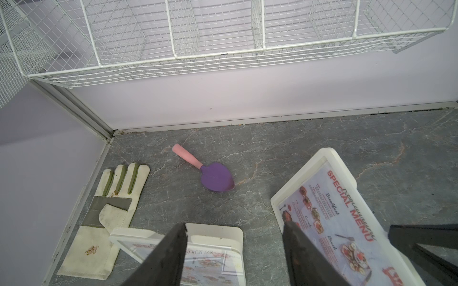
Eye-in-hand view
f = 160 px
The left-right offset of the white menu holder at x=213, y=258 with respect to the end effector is 20 mm to the left.
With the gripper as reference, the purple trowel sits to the left.
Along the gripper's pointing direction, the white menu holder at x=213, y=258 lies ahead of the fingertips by 49 mm.
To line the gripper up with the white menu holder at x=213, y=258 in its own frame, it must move 116 mm down.
